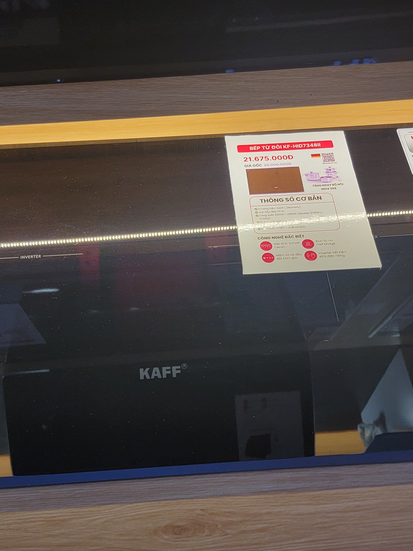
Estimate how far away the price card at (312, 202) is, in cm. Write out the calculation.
Edge pixels: (225, 137), (380, 266)
Actual size ≈ 23.4 cm
Size in the image = sqrt((380 - 225)^2 + (266 - 137)^2) = 202 px
Focal length ≈ 580 px
Depth = focal length * actual size / size in the image = 580 * 23.4 / 202 = 67.2 cm
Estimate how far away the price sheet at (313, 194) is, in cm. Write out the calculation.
Edge pixels: (225, 137), (381, 265)
Actual size ≈ 23.5 cm
Size in the image = sqrt((381 - 225)^2 + (265 - 137)^2) = 202 px
Depth = focal length * actual size / size in the image = 580 * 23.5 / 202 = 67.5 cm
